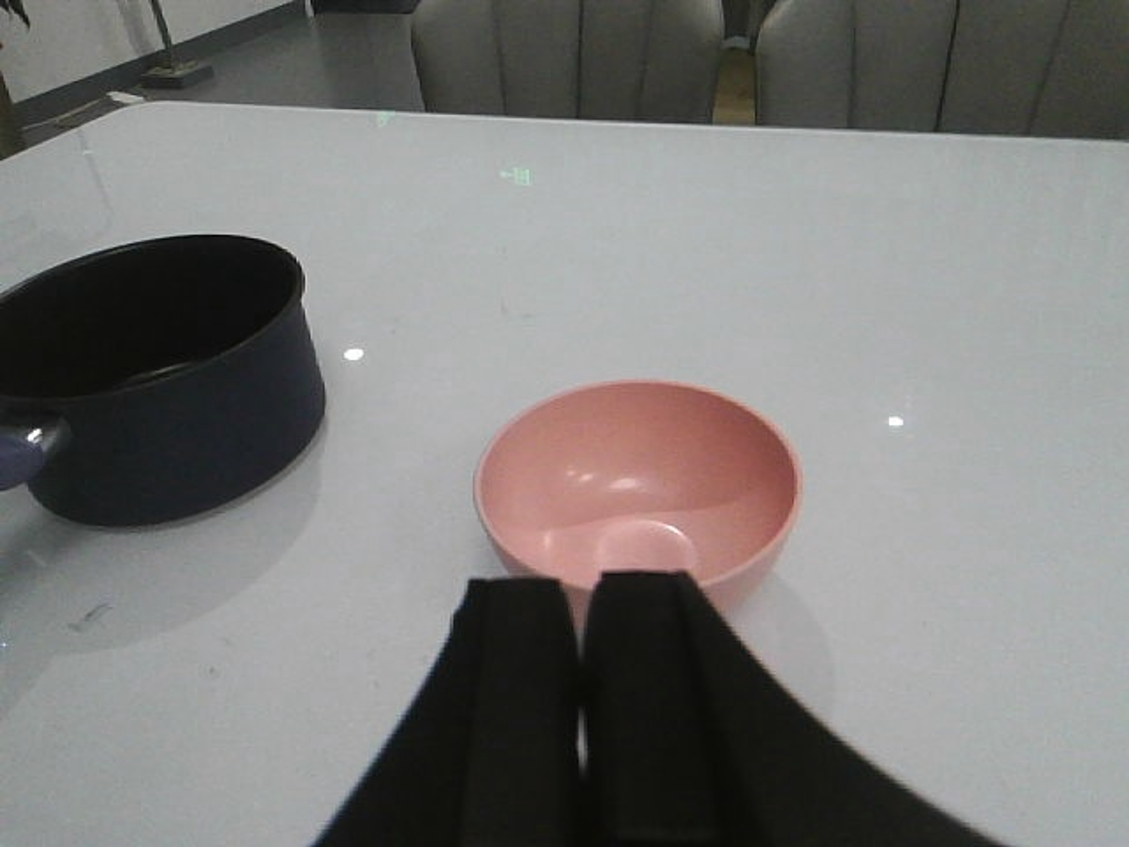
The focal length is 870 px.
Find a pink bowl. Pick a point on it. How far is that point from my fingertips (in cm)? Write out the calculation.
Where the fingertips would meet: pixel (582, 641), depth: about 11.7 cm
Pink bowl: pixel (613, 475), depth: about 41.4 cm
Ahead = object depth - fingertip depth = 41.4 - 11.7 = 29.7 cm
Right of the fingertips: about 2.2 cm
Down from the fingertips: about 0.3 cm
Distance = sqrt(ahead^2 + right^2 + down^2) = sqrt(29.7^2 + 2.2^2 + 0.3^2) = 29.8 cm
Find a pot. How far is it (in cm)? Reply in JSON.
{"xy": [163, 389], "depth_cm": 38.6}
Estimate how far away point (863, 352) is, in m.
0.53
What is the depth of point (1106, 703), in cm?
32.4
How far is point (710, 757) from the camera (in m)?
0.08
